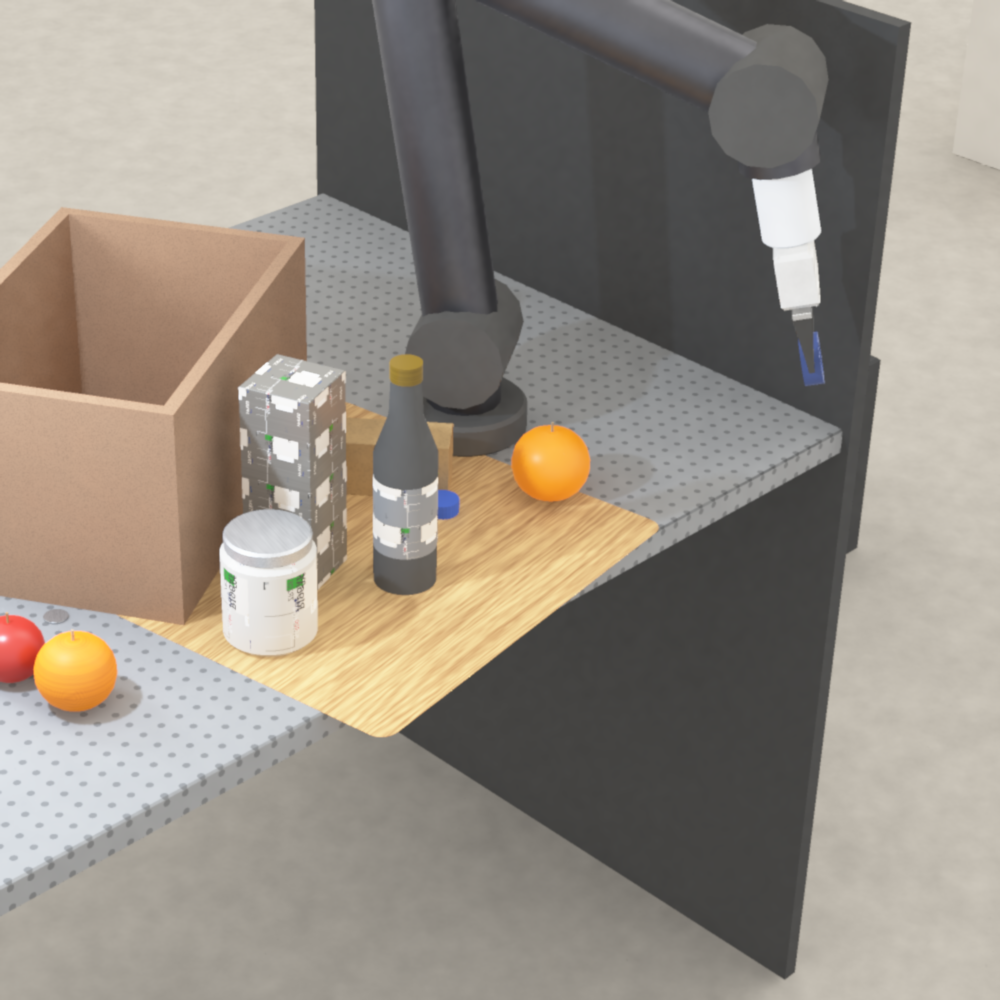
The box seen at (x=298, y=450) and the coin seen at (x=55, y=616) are 0.27 m apart.
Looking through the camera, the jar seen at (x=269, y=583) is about 2.05 m away.
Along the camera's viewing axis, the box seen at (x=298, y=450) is 2.11 m out.
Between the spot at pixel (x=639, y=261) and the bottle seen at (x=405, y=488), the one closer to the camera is the bottle seen at (x=405, y=488).
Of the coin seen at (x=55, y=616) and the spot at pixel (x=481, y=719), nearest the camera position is the coin seen at (x=55, y=616).
